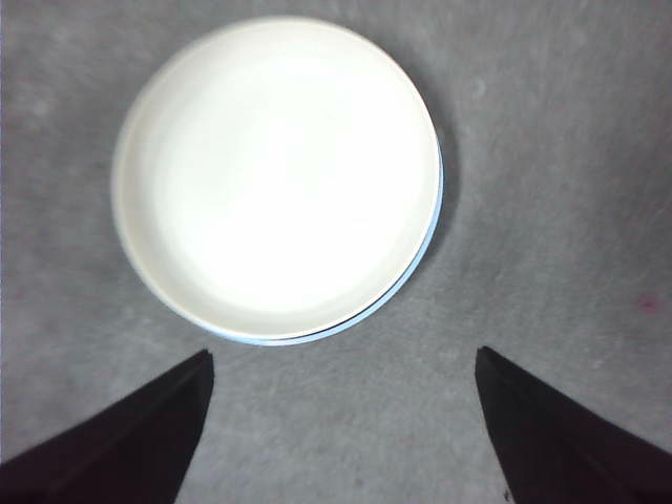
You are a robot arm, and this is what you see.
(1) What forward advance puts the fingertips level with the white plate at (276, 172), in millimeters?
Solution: Around 219 millimeters to go.
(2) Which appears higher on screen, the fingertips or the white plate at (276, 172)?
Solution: In the photo, the white plate at (276, 172) appears higher than the fingertips.
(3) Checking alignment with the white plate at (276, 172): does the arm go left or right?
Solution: Pretty sure it's left.
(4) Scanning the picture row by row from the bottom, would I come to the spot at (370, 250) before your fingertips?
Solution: No.
